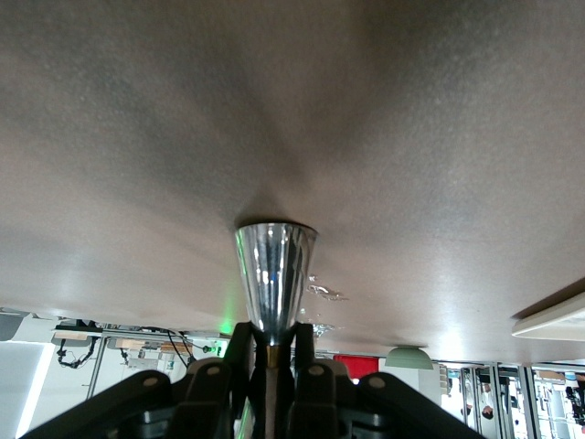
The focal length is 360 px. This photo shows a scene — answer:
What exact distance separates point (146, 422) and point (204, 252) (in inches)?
4.21

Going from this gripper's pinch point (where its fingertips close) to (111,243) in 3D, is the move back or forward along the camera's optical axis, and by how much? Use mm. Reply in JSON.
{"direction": "forward", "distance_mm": 37}

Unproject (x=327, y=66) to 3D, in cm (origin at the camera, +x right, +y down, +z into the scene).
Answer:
(0.6, -3.0, 6.9)

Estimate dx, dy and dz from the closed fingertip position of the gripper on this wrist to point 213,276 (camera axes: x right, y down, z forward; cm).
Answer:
(-5.2, -2.2, 10.4)

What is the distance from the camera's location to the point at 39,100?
84 mm

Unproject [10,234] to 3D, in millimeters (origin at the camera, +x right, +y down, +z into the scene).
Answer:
(-161, 6, 198)

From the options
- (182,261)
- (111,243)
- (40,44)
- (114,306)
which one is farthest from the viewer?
(114,306)

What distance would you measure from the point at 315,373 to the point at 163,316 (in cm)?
58.8

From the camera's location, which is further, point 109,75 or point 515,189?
point 515,189

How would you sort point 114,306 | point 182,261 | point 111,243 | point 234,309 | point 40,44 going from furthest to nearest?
point 114,306, point 234,309, point 182,261, point 111,243, point 40,44

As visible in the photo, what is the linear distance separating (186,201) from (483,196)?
4.13 inches

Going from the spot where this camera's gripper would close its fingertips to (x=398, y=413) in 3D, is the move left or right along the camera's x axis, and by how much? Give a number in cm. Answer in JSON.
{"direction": "right", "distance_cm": 3.8}

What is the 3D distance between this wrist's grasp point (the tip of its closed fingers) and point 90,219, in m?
0.106

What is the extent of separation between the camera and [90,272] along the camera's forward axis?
288 millimetres

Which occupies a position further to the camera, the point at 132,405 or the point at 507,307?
the point at 507,307

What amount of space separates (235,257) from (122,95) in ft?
0.444

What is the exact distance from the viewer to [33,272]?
0.307 meters

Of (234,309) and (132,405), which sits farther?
(234,309)

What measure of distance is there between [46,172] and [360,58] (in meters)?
0.113

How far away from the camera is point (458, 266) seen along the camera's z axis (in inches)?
7.52

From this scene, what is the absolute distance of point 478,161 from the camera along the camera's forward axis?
0.312 feet

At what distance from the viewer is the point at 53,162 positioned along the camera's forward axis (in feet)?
0.373

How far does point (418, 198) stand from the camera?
119 mm

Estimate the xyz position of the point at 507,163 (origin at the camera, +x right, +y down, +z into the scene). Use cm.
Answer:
(5.7, -1.6, 9.5)

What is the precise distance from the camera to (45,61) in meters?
0.072

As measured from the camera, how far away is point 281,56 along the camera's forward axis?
67 mm

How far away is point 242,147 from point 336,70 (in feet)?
0.122
